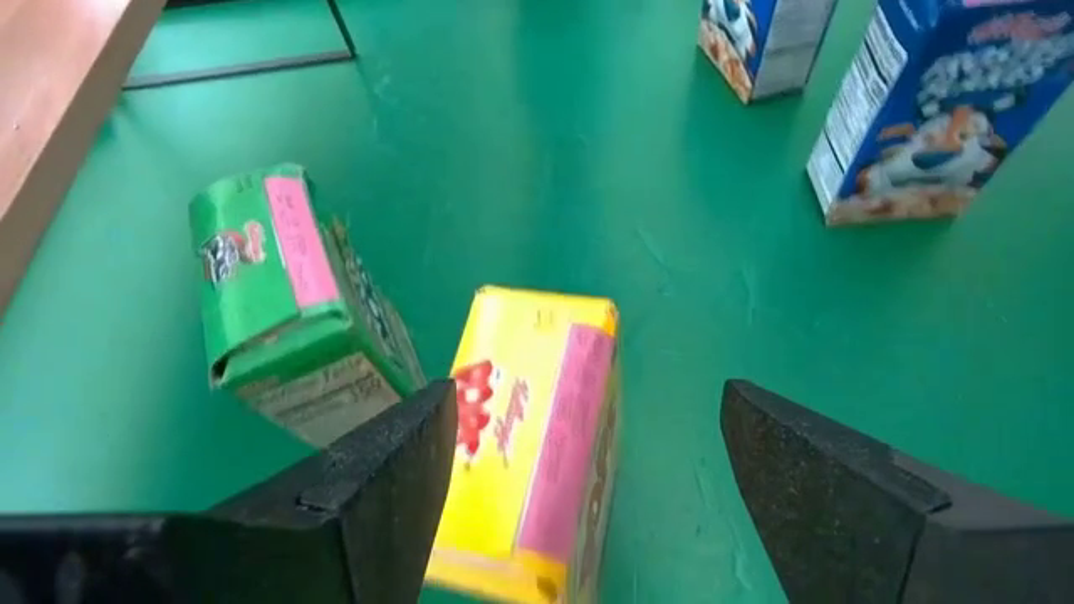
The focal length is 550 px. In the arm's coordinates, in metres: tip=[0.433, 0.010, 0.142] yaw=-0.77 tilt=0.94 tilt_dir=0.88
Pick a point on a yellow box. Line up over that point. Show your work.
Yellow box: pixel (524, 440)
Spot straight below the gripper: (594, 433)
Gap right in the image ≈ -0.016 m
Gap up in the image ≈ -0.003 m
Image right, in the arm's axes = (cos(yaw), sin(yaw)) = (cos(-0.77), sin(-0.77)) = (0.718, -0.696)
Image up, in the arm's axes = (-sin(yaw), cos(yaw)) = (0.696, 0.718)
Move = gap right × image right + gap up × image up = -0.016 × (0.718, -0.696) + (-0.003) × (0.696, 0.718) = (-0.014, 0.009) m
Goal = tip + move = (0.433, 0.010) + (-0.014, 0.009) = (0.419, 0.019) m
Distance to move = √((-0.014)² + 0.009²) = 0.017 m
Already lined up (within 0.02 m)? 0.017 < 0.02, so yes
